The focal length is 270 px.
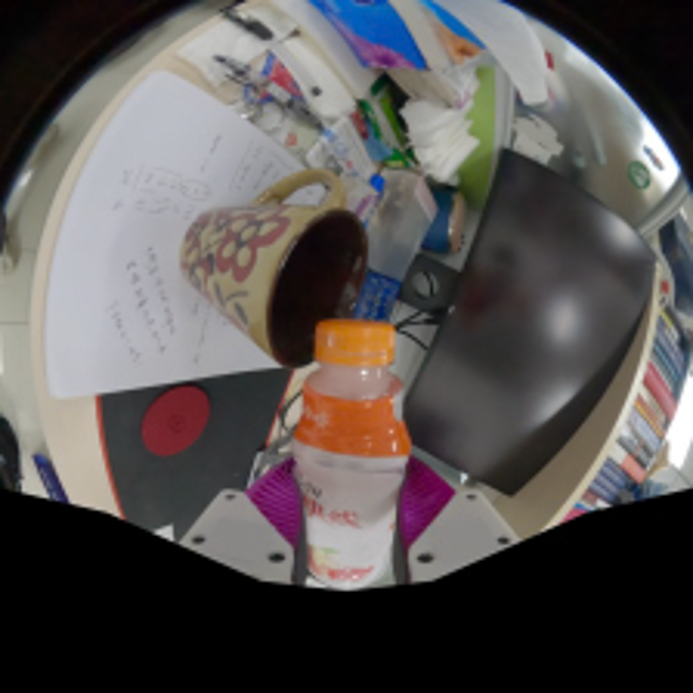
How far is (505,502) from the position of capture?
0.435 meters

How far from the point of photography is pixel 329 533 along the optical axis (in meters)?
0.108

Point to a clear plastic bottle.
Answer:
(351, 465)

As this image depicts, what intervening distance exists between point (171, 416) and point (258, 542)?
203 millimetres

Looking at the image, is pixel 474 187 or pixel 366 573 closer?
pixel 366 573

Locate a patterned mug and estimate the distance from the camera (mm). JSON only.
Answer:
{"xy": [264, 264], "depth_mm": 101}

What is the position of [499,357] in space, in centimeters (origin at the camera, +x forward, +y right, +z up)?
(37.3, 23.5, -1.9)

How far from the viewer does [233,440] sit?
0.330 meters

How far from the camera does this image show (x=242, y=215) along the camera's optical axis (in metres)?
0.125

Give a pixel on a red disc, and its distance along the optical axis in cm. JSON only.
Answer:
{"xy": [177, 425], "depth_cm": 22.3}

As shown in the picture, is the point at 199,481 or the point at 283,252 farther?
the point at 199,481

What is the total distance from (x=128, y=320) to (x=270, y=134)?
17.6 centimetres

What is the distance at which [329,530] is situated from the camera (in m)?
0.108

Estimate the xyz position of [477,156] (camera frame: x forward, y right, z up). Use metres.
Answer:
(0.315, 0.210, 0.305)

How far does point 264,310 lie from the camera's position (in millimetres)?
104

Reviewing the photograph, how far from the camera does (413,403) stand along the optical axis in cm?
48.0

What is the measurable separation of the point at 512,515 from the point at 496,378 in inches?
11.56

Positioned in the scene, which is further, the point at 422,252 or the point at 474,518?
the point at 422,252

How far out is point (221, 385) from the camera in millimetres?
263

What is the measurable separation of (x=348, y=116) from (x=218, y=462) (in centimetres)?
44.3
